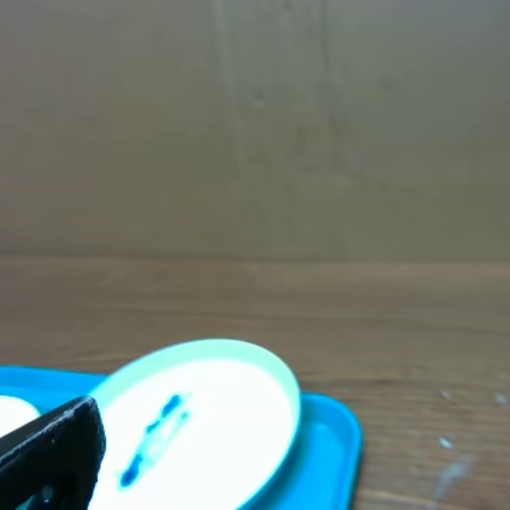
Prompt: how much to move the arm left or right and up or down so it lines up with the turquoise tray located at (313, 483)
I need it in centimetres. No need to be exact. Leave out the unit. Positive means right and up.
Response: -1, -20

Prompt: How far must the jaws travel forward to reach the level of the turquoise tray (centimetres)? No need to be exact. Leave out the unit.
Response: 14

